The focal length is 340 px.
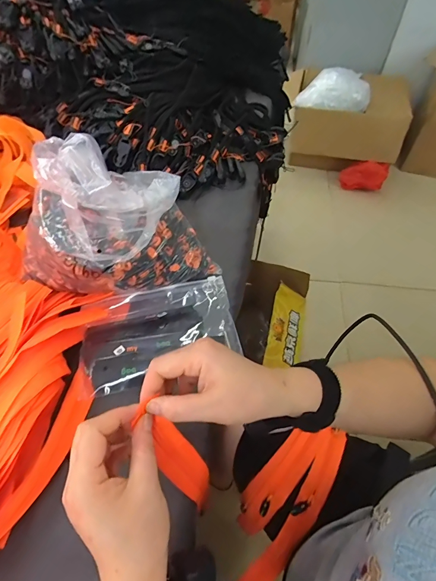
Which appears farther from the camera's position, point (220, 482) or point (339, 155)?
point (339, 155)

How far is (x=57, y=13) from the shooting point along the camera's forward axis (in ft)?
2.080

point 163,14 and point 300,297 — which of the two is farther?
point 300,297

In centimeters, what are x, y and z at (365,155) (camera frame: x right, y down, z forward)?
(83.6, -76.5, 194.9)

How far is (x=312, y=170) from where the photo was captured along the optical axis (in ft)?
6.362

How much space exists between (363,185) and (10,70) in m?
1.649

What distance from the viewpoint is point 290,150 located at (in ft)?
6.329

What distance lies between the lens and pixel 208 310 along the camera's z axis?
0.463 metres

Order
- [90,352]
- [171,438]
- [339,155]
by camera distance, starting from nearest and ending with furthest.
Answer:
1. [171,438]
2. [90,352]
3. [339,155]

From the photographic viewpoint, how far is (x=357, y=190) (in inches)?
72.16

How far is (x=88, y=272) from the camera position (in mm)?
379

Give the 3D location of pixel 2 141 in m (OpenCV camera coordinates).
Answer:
(-0.351, -0.242, 0.559)

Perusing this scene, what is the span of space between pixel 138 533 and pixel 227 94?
911 mm

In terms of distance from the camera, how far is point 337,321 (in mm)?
1328

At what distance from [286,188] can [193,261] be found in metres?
1.720

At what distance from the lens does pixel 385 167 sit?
1689 millimetres

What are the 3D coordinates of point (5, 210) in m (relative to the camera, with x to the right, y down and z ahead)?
(-0.340, -0.129, 0.552)

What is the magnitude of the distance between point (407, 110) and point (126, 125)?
1619 mm

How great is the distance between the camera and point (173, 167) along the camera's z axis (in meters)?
0.607

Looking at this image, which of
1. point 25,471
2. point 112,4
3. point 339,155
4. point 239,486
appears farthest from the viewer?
point 339,155

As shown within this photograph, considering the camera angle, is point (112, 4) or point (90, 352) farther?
point (112, 4)

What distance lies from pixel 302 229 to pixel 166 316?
182.8 cm

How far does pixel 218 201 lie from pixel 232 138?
158 mm
